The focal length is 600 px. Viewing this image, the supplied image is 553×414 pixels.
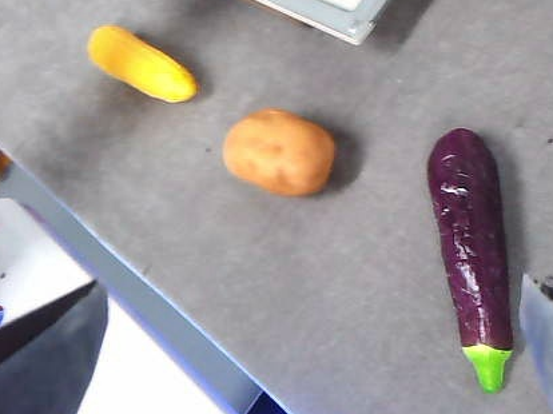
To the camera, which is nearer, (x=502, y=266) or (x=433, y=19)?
(x=502, y=266)

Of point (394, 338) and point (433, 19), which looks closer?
point (394, 338)

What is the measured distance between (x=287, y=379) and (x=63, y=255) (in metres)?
0.248

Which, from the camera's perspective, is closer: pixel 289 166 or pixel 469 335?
pixel 469 335

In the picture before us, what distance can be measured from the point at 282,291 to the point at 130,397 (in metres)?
0.145

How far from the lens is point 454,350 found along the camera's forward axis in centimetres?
38.8

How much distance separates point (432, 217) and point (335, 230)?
0.239ft

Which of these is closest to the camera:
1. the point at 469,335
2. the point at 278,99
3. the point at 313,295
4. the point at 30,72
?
the point at 469,335

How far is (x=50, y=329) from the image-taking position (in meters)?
0.106

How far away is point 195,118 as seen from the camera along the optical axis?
1.787 ft

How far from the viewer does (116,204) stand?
0.551 metres

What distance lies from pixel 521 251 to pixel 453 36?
18.0 centimetres

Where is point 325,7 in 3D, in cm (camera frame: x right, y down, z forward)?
(3.8, -15.7, 46.4)

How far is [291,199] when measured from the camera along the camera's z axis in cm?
47.6

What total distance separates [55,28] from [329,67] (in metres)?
0.338

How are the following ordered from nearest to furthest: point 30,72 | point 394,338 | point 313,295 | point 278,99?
point 394,338
point 313,295
point 278,99
point 30,72

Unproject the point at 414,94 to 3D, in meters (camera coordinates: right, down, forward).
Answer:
(0.108, -0.088, 0.459)

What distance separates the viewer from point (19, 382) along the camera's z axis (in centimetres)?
9.9

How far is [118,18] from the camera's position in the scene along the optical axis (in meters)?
0.634

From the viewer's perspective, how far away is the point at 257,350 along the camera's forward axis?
17.63 inches

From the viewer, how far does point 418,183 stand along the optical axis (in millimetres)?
434

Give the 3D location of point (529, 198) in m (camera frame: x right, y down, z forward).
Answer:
(0.171, -0.006, 0.396)

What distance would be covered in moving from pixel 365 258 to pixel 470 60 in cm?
17.2
